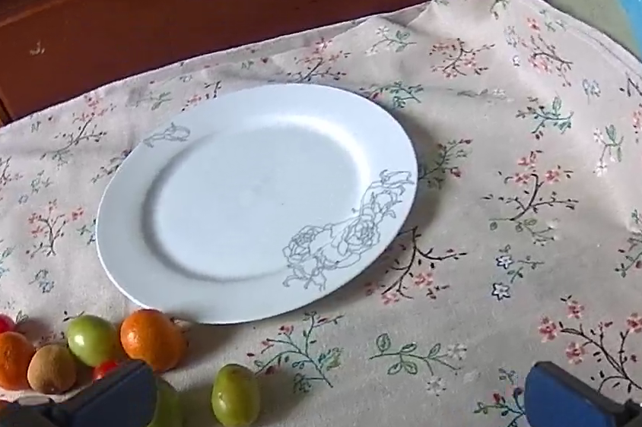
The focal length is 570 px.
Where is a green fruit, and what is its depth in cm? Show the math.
Location: (235, 388)
Edge pixels: (211, 396), (259, 396)
Size in pixels = 259 - 211 = 48 px
Actual size ≈ 2.2 cm
Depth = focal length · actual size / size in pixels = 570 · 2.2 / 48 = 26.1 cm
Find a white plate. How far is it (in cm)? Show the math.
Location: (265, 197)
Edge pixels: (100, 257), (413, 149)
Size in pixels = √((413 - 100)² + (257 - 149)²) = 331 px
Actual size ≈ 20.1 cm
Depth = focal length · actual size / size in pixels = 570 · 20.1 / 331 = 34.6 cm
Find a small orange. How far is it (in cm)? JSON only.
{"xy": [150, 337], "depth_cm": 26.1}
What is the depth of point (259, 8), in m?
0.44
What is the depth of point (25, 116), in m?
0.46
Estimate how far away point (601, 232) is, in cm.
29.0
